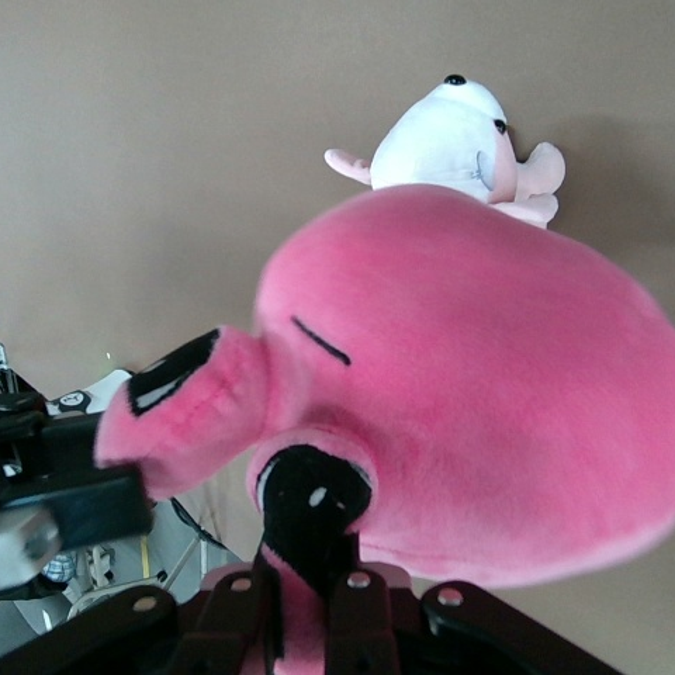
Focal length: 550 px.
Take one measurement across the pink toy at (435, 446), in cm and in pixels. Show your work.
Physical size: about 12.3 cm
Endpoints: (271, 260), (551, 578)
Size in the image = sqrt((551 - 271)^2 + (578 - 260)^2) = 424 px
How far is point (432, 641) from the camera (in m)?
0.105
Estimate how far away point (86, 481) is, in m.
0.176
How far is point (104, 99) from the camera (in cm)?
83.9
